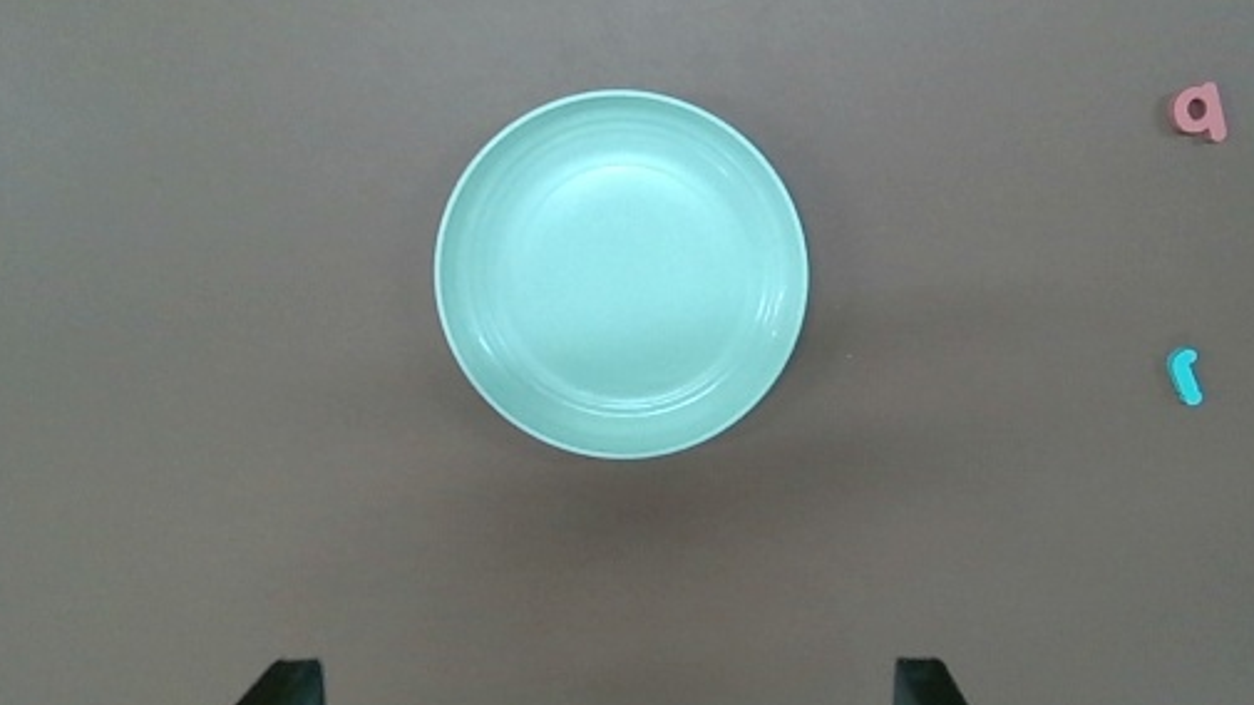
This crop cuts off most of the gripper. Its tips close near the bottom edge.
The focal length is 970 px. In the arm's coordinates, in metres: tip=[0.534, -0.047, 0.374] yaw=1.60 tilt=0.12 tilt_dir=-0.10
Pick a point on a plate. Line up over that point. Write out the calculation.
Plate: at (619, 256)
Going straight down, the gripper lands at: (664, 287)
Offset right in the picture ~ -0.025 m
Offset up in the picture ~ 0.017 m
Picture right, in the arm's axes = (cos(yaw), sin(yaw)) = (cos(1.60), sin(1.60)) = (-0.029, 1.000)
Picture up, in the arm's axes = (-sin(yaw), cos(yaw)) = (-1.000, -0.029)
Move = offset right * picture right + offset up * picture up = -0.025 * (-0.029, 1.000) + 0.017 * (-1.000, -0.029) = (-0.016, -0.025) m
Goal = tip + move = (0.534, -0.047) + (-0.016, -0.025) = (0.518, -0.072) m
Distance to move = sqrt((-0.016)**2 + (-0.025)**2) = 0.030 m
Lined up already (within 0.02 m)? 0.030 >= 0.02, so no
